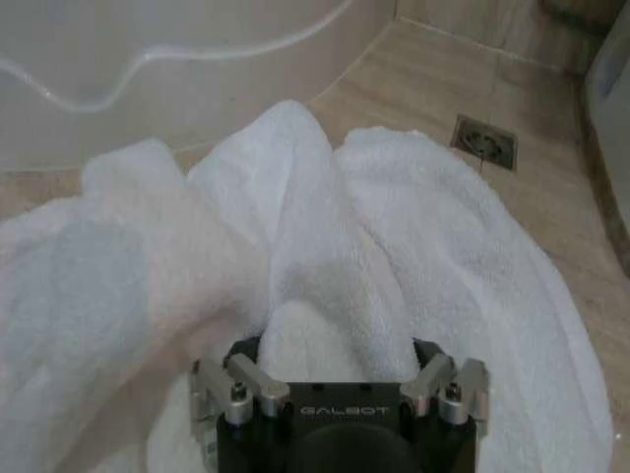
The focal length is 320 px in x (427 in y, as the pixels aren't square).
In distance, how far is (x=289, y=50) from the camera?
0.448 metres

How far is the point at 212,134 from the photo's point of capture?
425mm

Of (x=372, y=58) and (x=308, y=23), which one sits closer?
(x=308, y=23)

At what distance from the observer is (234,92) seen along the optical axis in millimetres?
421

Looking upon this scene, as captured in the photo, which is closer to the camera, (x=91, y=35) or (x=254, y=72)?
(x=91, y=35)

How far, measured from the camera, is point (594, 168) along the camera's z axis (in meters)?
0.491

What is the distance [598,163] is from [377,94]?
344 mm

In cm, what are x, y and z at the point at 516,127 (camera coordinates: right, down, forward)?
(33.1, -14.2, 53.3)

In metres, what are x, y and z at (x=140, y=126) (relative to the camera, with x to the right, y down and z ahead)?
(-0.215, -0.103, 0.384)

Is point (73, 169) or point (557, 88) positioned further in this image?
point (557, 88)

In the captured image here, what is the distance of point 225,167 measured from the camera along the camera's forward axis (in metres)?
0.235

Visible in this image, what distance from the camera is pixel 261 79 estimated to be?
0.436 meters

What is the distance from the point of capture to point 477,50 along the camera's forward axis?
2.275 feet

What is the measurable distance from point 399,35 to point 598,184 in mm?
428

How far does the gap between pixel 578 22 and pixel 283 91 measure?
0.630 metres

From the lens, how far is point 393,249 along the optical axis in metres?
0.208

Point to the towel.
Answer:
(325, 227)

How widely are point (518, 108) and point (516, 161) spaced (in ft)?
0.469
